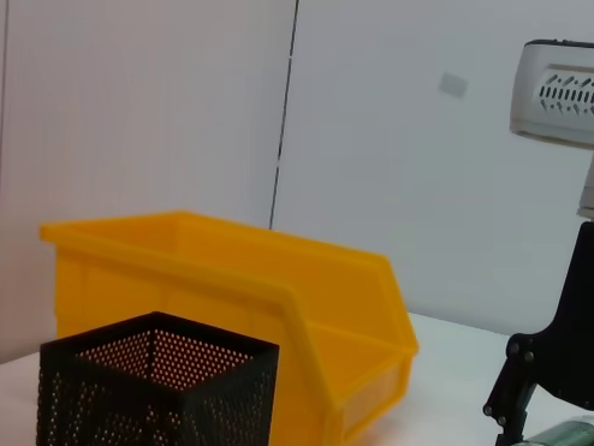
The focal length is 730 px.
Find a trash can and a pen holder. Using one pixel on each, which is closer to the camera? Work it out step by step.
Trash can: at (233, 321), depth ≈ 41.6 cm
Pen holder: at (149, 441), depth ≈ 27.8 cm
Depths: 27.8 < 41.6
Closer to the camera: pen holder
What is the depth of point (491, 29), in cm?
78.2
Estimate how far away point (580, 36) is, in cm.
75.8
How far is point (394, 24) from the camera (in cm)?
81.3
